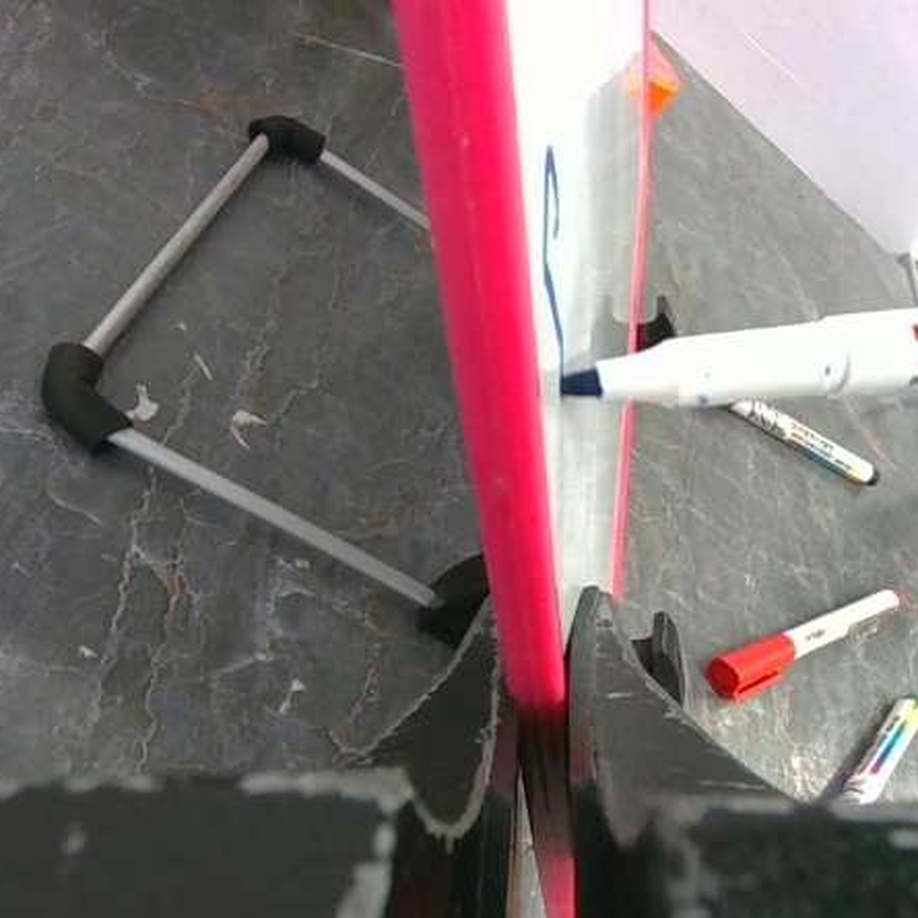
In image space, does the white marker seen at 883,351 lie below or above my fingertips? above
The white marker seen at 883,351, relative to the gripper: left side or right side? right
